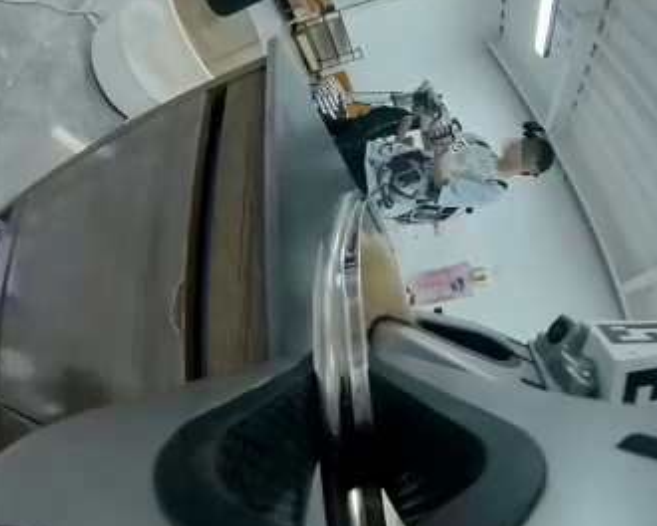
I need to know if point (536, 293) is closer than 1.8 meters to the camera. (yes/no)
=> No.
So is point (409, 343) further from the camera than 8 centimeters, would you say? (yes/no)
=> Yes.
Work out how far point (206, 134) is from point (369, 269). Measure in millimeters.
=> 227 millimeters.
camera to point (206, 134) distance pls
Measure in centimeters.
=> 28.4 centimeters.
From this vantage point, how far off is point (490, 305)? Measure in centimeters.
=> 274.3 centimeters.
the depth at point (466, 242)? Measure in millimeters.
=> 2926 millimeters.
